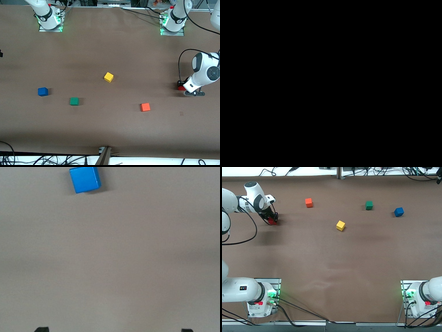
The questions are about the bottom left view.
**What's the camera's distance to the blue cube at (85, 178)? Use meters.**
Approximately 0.464 m.

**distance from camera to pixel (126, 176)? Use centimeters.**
That's 49.6 cm.

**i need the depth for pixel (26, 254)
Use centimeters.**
58.8 cm, roughly.

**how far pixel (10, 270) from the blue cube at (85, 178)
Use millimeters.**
323 mm

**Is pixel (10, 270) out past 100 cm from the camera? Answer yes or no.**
no

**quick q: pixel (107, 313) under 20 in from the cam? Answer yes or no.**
no

